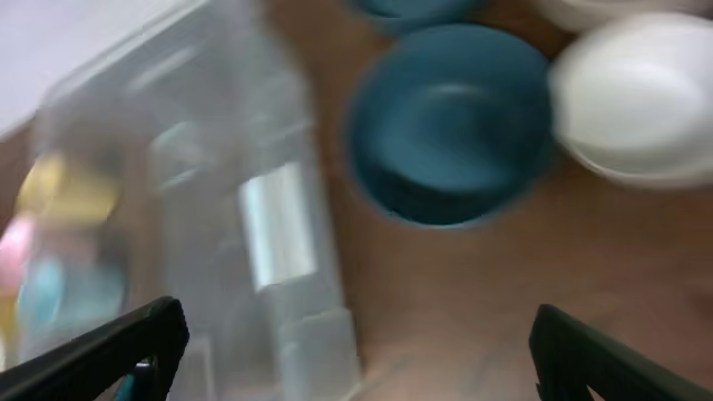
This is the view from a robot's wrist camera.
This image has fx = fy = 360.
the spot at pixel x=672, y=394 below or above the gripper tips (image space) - Below.
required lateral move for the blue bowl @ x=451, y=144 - Right.
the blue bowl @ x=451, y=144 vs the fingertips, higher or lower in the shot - Higher.
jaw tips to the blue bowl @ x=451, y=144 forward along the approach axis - 0.25m.
